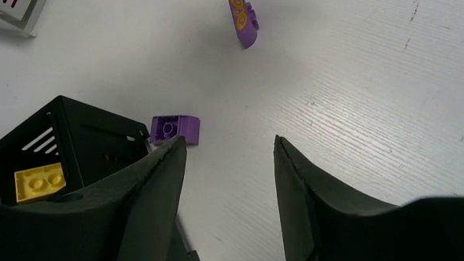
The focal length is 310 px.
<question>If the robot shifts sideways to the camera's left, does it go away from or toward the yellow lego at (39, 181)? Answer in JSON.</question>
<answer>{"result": "toward"}</answer>
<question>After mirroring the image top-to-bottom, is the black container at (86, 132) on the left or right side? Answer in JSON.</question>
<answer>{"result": "left"}</answer>
